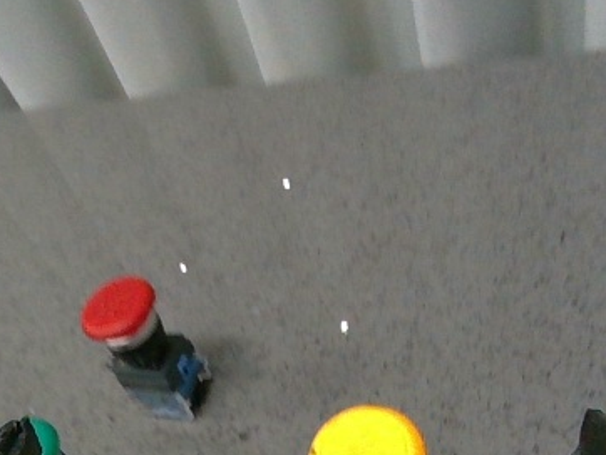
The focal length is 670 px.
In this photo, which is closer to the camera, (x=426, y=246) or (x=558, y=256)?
(x=558, y=256)

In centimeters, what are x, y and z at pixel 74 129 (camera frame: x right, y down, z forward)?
(-22.3, -9.6, 64.1)

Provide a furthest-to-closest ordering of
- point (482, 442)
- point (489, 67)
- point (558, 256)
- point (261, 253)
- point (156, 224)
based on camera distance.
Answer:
point (489, 67) > point (156, 224) > point (261, 253) > point (558, 256) > point (482, 442)

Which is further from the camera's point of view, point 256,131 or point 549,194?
point 256,131

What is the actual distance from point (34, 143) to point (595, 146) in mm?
494

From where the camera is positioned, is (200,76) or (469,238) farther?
(200,76)

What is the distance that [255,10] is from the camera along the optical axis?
1.872ft

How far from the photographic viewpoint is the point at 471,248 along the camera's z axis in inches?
14.99

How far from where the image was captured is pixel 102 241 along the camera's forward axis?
486 mm

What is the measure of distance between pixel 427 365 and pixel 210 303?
5.55 inches

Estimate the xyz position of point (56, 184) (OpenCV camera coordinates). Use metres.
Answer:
(-0.217, -0.038, 0.573)

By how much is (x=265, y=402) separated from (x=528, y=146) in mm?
233

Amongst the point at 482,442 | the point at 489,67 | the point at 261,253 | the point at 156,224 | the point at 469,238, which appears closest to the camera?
the point at 482,442

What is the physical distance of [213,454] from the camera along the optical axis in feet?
1.05

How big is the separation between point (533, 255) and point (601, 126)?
0.12m

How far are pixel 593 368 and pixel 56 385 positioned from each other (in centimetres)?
29.0

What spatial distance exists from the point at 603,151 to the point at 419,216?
11.2 centimetres

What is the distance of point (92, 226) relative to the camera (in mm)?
505

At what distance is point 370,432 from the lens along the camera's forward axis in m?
0.22

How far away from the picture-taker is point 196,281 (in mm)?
422

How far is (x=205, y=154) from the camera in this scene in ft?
1.77

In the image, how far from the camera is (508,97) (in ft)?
1.58

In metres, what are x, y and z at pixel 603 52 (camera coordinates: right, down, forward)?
(0.205, -0.119, 0.492)
